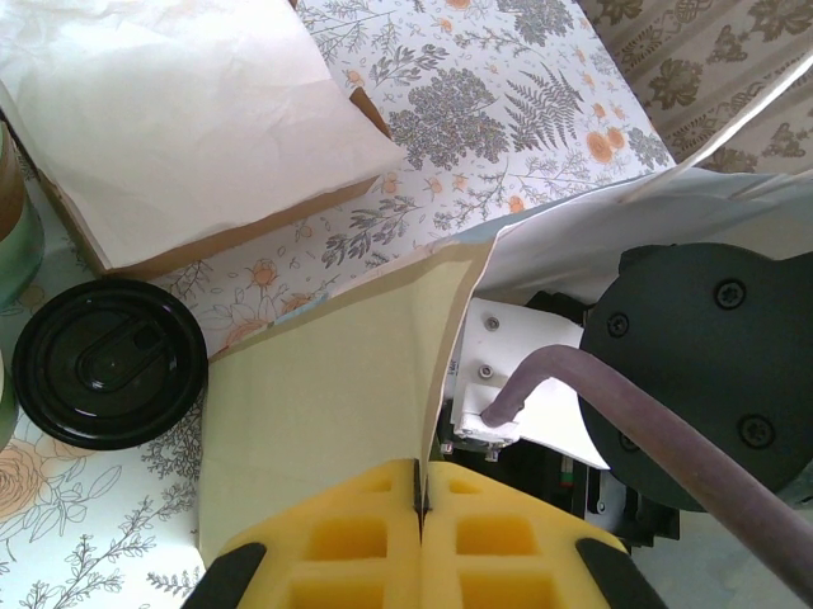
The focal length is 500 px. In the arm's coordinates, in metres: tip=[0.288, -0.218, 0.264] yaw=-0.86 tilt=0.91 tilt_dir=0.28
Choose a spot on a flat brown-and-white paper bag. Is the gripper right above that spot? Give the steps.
Flat brown-and-white paper bag: at (178, 114)
Going straight down, the gripper lands at: (224, 487)
Gap right in the image ≈ -0.061 m
Gap up in the image ≈ 0.217 m
Image right, in the arm's axes = (cos(yaw), sin(yaw)) = (cos(-0.86), sin(-0.86)) = (0.652, -0.758)
Image up, in the arm's axes = (-sin(yaw), cos(yaw)) = (0.758, 0.652)
Move = gap right * image right + gap up * image up = -0.061 * (0.652, -0.758) + 0.217 * (0.758, 0.652) = (0.125, 0.188) m
New position = tip + move = (0.288, -0.218) + (0.125, 0.188) = (0.413, -0.030) m
Length of the move = sqrt(0.125^2 + 0.188^2) = 0.226 m
Lined up (within 0.02 m)? 0.226 >= 0.02, so no
